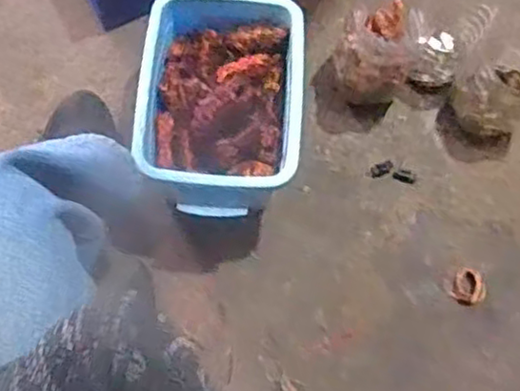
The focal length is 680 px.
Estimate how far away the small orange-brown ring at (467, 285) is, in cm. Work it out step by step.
Opposite edges: (467, 267), (467, 306)
Physical size ≈ 5.0 cm
Apparent size = 306 − 267 = 39 px
Depth = focal length × physical size / apparent size = 680 × 5.0 / 39 = 87.2 cm
